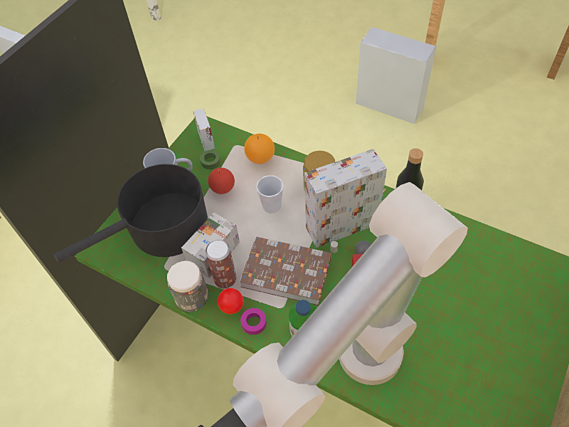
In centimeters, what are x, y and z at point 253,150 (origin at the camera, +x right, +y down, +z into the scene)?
(-8.0, -16.3, 149.6)

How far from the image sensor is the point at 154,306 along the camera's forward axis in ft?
7.531

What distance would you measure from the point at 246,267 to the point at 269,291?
78 millimetres

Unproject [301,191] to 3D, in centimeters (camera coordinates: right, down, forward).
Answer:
(4.5, -5.6, 149.1)

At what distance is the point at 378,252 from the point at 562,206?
1957 mm

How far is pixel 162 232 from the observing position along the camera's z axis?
130.4cm

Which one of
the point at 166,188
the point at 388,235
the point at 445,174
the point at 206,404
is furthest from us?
the point at 445,174

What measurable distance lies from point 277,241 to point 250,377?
0.513 meters

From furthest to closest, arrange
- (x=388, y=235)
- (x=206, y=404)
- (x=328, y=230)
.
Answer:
(x=206, y=404), (x=328, y=230), (x=388, y=235)

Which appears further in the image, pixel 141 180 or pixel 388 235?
pixel 141 180

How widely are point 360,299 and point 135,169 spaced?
3.739ft

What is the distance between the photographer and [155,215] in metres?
1.464

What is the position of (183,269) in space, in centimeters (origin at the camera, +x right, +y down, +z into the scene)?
(-21.8, 12.1, 125.0)

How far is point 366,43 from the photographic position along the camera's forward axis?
2612 millimetres

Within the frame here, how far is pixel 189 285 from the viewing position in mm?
1227

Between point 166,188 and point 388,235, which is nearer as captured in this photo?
point 388,235

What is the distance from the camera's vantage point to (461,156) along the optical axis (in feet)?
8.877

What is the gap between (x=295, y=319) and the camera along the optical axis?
3.860 ft

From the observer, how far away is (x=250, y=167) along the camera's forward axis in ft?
5.070

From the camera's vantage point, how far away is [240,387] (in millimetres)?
915

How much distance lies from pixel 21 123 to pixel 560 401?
1.308m

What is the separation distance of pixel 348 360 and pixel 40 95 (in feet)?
3.046
